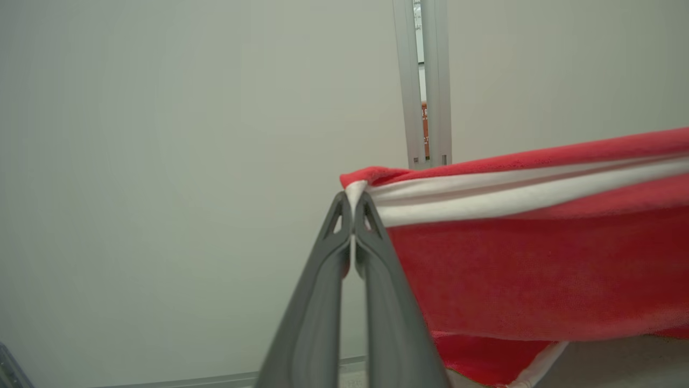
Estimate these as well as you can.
Work out how far the vertical metal post at pixel x=438, y=81 is from the camera's viewpoint. No need to be exact.
~42 centimeters
Is distance camera to the spot at pixel x=288, y=119 smaller than 24 centimeters?
no
How far away from the viewer does the spot at pixel x=98, y=168 sit? No need to be exact.
~45 centimeters
In this picture, how far from the camera is the spot at pixel x=138, y=158? No need to be exact.
~44 centimeters
The spot at pixel x=250, y=151 is how far from the camera? No need to be exact.
~44 centimeters
